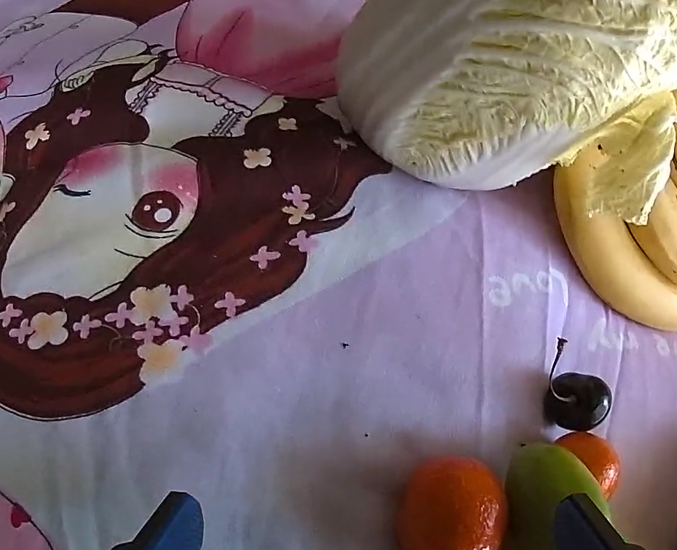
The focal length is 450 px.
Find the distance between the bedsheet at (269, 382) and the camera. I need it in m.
0.152
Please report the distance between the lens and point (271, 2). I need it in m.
0.271
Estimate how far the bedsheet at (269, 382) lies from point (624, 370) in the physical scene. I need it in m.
0.183
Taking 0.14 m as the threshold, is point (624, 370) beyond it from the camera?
yes
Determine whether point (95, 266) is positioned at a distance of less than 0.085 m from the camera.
no
